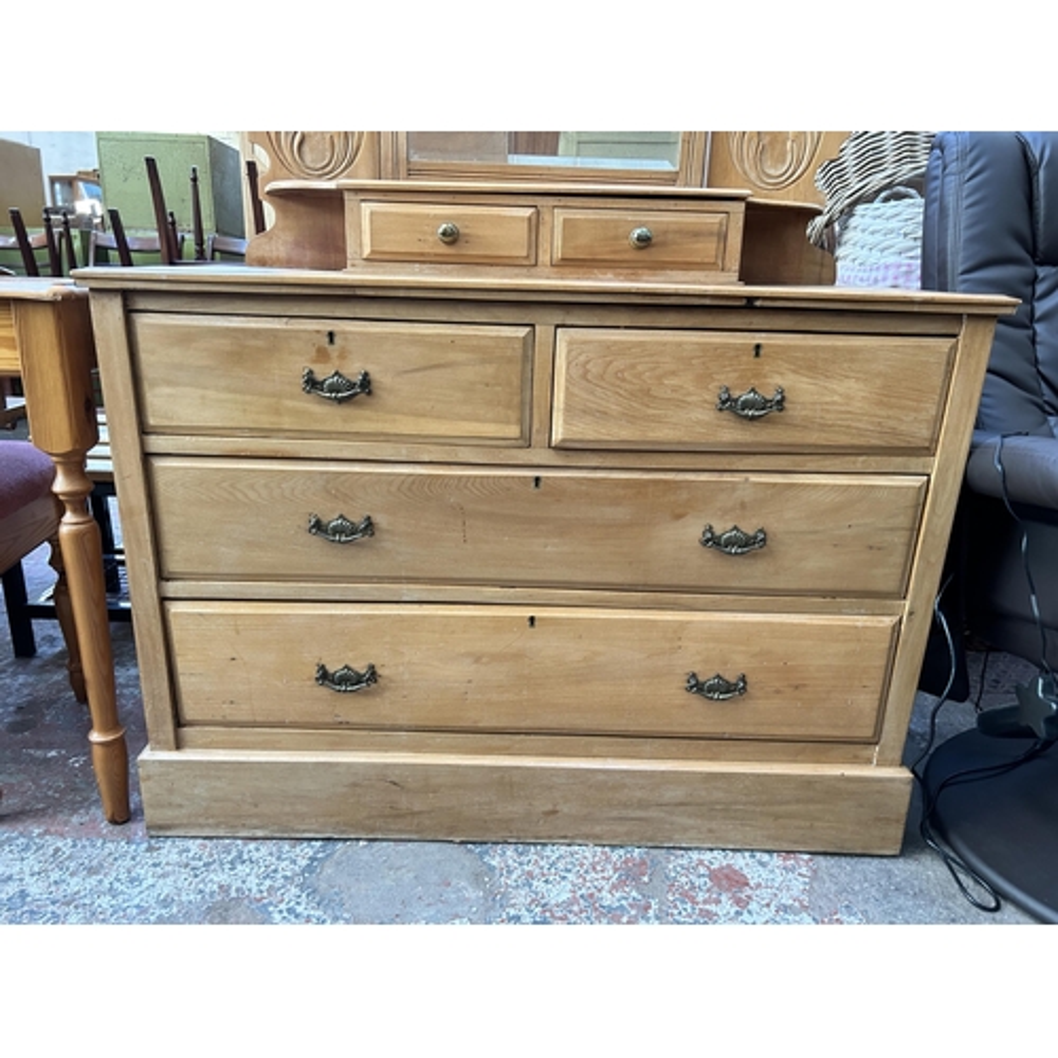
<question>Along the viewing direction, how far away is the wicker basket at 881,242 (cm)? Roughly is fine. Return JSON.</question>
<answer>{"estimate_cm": 149}</answer>
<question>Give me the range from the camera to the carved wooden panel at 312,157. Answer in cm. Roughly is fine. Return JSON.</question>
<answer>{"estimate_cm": 151}</answer>
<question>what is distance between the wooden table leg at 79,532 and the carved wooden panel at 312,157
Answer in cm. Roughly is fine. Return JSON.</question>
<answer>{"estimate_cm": 70}</answer>
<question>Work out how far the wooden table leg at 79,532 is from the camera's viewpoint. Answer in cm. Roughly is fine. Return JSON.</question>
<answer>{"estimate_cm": 123}</answer>
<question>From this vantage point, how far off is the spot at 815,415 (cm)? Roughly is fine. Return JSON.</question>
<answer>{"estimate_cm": 117}</answer>
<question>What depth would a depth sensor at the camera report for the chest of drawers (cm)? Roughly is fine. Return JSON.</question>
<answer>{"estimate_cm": 121}</answer>
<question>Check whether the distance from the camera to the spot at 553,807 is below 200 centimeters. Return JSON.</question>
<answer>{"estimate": true}</answer>
